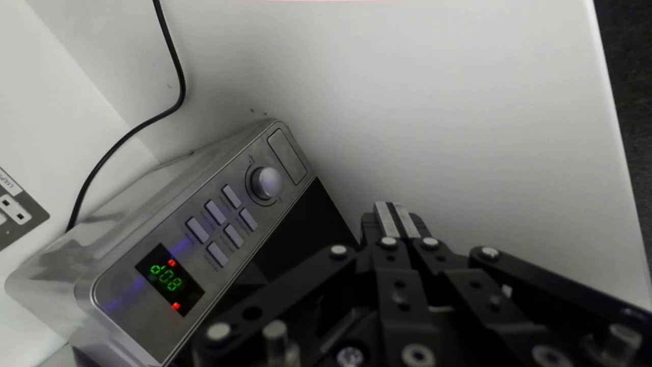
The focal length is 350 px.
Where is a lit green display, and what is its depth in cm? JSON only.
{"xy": [171, 279], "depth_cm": 25.7}
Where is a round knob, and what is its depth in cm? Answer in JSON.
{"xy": [266, 182], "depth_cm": 32.6}
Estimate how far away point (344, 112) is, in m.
0.351
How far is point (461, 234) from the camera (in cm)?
37.8
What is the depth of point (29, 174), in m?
0.452
